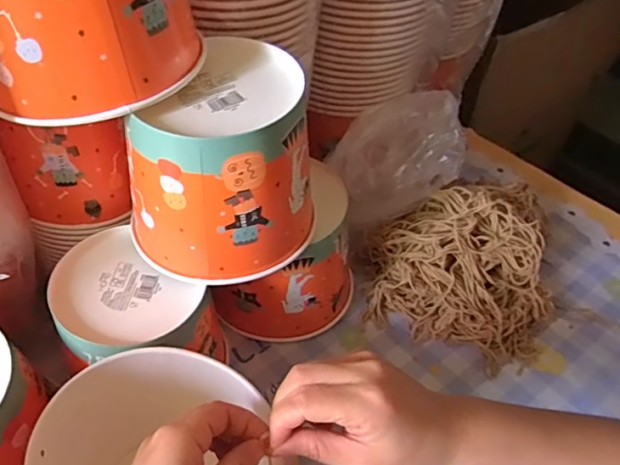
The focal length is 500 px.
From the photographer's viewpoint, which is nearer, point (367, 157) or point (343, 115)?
point (367, 157)

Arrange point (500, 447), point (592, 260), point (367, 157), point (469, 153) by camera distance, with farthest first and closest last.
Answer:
point (469, 153)
point (592, 260)
point (367, 157)
point (500, 447)

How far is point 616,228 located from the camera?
0.749 meters

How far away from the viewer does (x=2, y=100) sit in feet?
1.061

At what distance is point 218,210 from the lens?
0.361m

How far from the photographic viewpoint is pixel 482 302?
55.7 cm

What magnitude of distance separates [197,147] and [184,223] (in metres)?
0.070

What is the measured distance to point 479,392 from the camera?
536mm

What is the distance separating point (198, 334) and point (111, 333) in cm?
7.3

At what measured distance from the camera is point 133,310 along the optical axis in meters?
0.396

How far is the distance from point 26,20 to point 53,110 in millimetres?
55

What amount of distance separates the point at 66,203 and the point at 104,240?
4.8cm

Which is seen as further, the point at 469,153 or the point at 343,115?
the point at 469,153

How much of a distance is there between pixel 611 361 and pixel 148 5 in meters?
0.570

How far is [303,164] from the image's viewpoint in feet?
1.297

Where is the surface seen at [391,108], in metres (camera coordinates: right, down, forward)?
(0.081, -0.127, 0.552)

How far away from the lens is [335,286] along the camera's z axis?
0.528 meters

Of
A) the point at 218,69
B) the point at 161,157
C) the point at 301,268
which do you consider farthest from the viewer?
the point at 301,268

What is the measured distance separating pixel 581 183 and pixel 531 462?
2451mm

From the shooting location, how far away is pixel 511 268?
575mm

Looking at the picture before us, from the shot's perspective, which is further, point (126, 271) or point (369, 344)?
point (369, 344)

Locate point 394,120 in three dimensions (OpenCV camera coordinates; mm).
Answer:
(81, -111, 539)

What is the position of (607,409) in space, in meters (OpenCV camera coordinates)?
(0.293, 0.180, 0.539)
